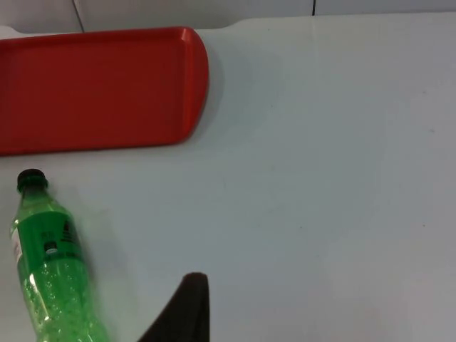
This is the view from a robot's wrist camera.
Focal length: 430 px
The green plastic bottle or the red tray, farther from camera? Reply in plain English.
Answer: The red tray lies farther out.
